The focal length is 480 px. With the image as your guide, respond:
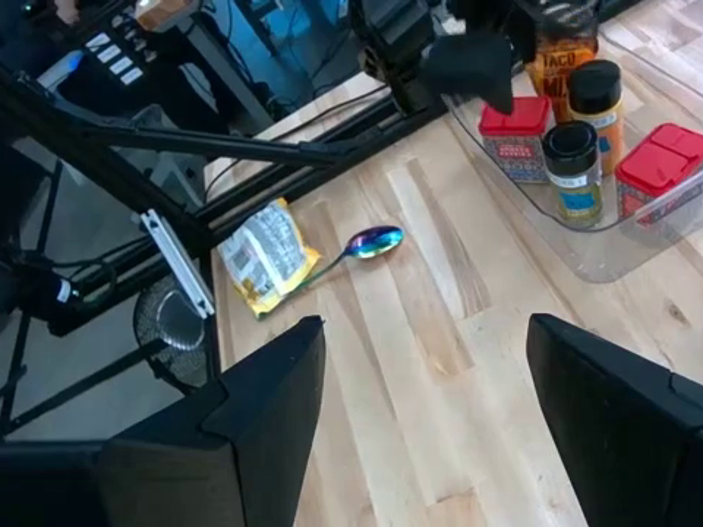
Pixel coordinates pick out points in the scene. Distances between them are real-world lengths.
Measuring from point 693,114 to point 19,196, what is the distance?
347.9cm

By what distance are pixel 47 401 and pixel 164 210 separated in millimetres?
1846

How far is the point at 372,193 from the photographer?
0.608 m

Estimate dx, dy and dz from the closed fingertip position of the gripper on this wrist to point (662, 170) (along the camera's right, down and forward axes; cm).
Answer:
(22.3, -9.0, 24.3)

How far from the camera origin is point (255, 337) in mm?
578

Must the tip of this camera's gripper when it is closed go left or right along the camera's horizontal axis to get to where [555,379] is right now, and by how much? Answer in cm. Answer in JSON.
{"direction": "right", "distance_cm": 2.5}

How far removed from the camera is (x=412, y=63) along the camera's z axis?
1.822ft

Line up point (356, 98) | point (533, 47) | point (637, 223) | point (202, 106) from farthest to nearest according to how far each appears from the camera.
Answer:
point (202, 106), point (356, 98), point (533, 47), point (637, 223)

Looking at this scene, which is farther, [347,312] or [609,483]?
[347,312]

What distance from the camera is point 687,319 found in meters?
0.367

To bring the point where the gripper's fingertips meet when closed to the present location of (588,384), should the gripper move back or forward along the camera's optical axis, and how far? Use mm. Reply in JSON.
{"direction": "back", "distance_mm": 23}

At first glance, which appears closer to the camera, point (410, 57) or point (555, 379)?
point (555, 379)

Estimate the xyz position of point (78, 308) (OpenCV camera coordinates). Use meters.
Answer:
(-0.404, 0.066, 0.743)

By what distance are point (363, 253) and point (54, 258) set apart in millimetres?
2582

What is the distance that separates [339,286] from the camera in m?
0.557

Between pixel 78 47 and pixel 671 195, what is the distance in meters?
1.739

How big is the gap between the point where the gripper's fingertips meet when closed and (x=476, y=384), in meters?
0.343

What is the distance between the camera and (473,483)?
1.265 feet

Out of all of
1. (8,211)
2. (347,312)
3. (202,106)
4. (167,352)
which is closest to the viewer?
(347,312)

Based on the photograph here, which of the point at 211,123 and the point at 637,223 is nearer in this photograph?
the point at 637,223

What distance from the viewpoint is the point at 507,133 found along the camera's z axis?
1.473 feet

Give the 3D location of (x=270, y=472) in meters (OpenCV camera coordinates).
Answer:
(-0.012, 0.032, 0.075)

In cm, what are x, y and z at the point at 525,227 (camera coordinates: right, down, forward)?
(18.0, -3.7, 48.2)

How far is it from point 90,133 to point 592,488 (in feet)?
1.904

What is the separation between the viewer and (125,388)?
6.155 ft

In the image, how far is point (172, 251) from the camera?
2.073 ft

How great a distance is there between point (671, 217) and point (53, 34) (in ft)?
5.871
